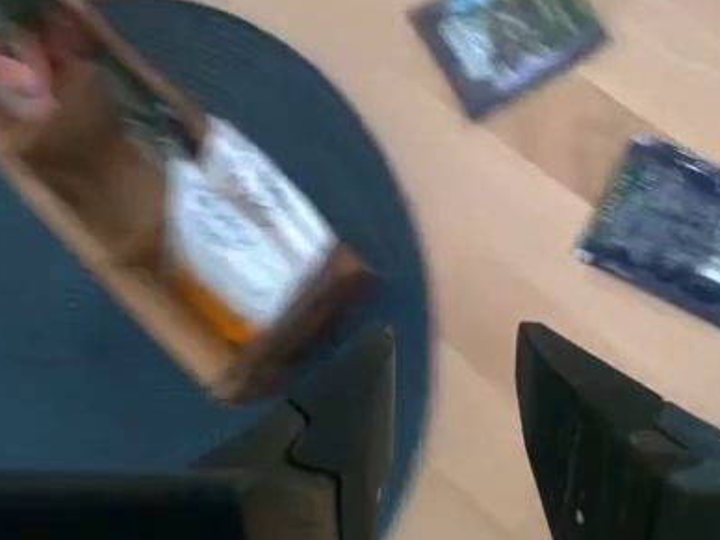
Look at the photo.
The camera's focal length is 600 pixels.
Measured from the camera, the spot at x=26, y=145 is 28.6 centimetres away.
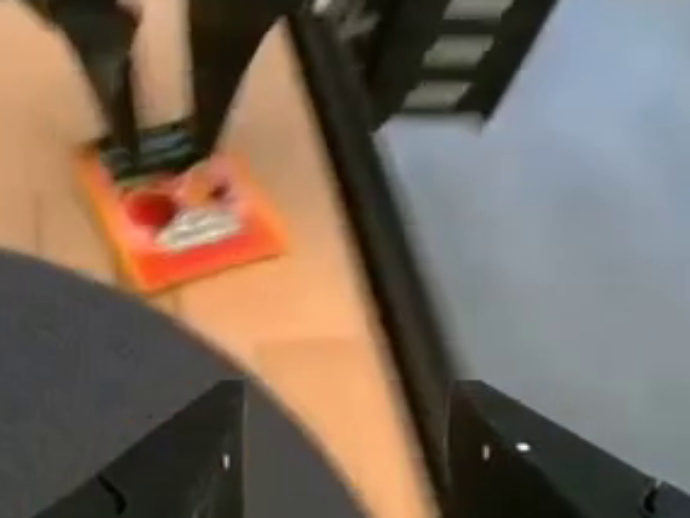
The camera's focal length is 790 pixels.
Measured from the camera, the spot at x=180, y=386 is 26.2 centimetres away.
